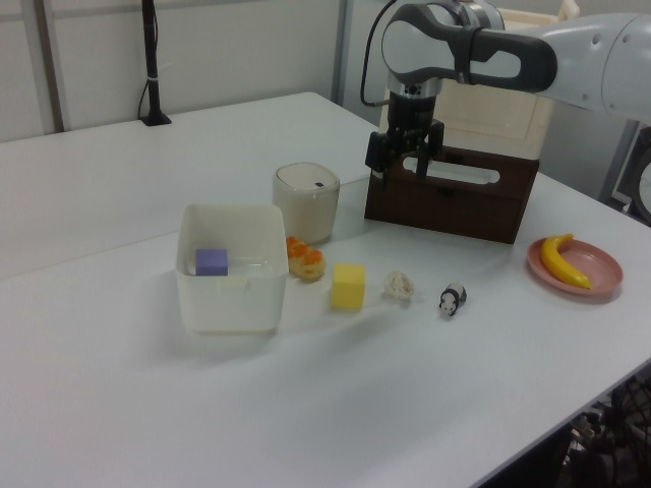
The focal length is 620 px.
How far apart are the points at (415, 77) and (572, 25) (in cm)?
20.4
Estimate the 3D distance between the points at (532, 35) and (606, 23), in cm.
7.6
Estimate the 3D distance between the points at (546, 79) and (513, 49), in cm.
5.2
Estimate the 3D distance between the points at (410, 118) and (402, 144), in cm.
5.1
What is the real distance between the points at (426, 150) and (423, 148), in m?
0.009
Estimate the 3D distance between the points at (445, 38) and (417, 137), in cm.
27.7
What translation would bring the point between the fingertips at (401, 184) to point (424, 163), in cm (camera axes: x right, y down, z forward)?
4.1, -3.7, 0.0
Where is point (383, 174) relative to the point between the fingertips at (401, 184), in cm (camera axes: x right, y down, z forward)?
-3.4, -1.2, -4.7
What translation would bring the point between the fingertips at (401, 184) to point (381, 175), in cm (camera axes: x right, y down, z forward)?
-3.8, -1.1, -4.8
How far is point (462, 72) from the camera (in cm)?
75.4
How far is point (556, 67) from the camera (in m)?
0.679
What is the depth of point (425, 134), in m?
1.034
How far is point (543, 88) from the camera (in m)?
0.697
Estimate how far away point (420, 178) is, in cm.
109.5
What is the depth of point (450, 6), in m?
0.816
